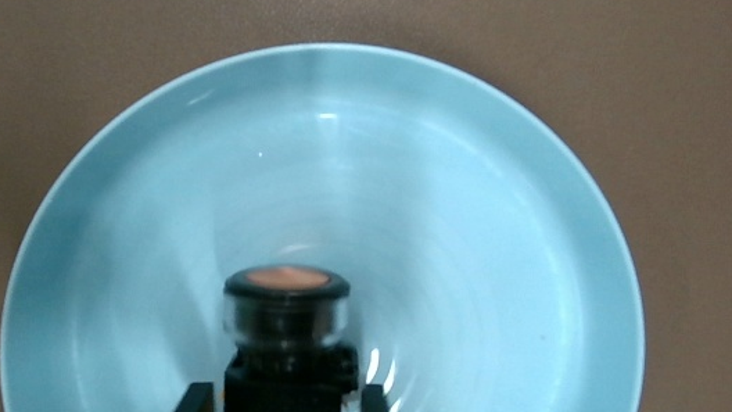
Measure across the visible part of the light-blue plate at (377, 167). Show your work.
Physical size ≈ 17.2 cm
Edges: (22, 244), (639, 289)
Size in pixels = √((639 − 22)² + (289 − 244)²) = 619 px
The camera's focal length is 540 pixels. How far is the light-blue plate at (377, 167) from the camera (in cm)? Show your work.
Distance from the camera = focal length × physical size ÷ size in pixels = 540 × 17.2 ÷ 619 = 15.0 cm
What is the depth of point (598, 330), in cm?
16.4
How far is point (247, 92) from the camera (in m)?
0.149
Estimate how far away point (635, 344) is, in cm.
15.6
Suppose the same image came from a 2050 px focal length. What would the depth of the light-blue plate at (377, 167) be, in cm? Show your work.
Distance from the camera = focal length × physical size ÷ size in pixels = 2050 × 17.2 ÷ 619 = 57.0 cm
